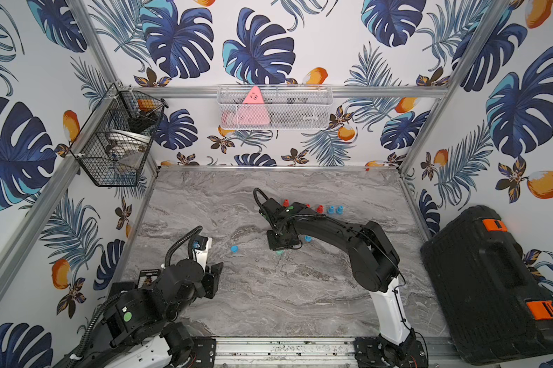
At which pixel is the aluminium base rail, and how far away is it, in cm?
(322, 355), 76.9 cm
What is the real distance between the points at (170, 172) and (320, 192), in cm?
70.0
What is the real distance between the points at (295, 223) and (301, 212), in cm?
3.9
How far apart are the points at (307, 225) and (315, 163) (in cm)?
67.6
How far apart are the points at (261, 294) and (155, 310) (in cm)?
43.7
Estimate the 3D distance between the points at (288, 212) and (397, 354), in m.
0.448
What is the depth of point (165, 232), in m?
1.026
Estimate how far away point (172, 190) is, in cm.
116.3
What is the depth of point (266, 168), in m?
1.293
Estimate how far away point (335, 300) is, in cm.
86.3
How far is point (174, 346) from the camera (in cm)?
64.4
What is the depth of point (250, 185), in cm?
118.2
